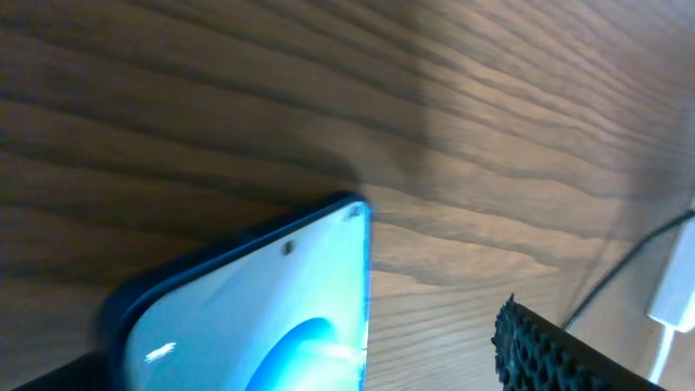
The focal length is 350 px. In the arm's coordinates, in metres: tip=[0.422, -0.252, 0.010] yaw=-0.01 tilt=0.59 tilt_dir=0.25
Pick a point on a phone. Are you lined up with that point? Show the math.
Phone: pixel (242, 318)
Where the gripper would land: (332, 306)
Gap right in the picture ≈ -0.027 m
Gap up in the picture ≈ 0.009 m (measured in the arm's xy plane; from this camera angle, the point appears below the landing spot)
Picture right, in the arm's axes = (cos(yaw), sin(yaw)) = (cos(-0.01), sin(-0.01)) = (1.000, -0.010)
Picture up, in the arm's axes = (-sin(yaw), cos(yaw)) = (0.010, 1.000)
Move = gap right × picture right + gap up × picture up = -0.027 × (1.000, -0.010) + 0.009 × (0.010, 1.000) = (-0.027, 0.009) m
Goal = tip + move = (0.422, -0.252) + (-0.027, 0.009) = (0.395, -0.243) m
Distance to move = √((-0.027)² + 0.009²) = 0.028 m
Lined up (within 0.02 m)? 0.028 ≥ 0.02, so no
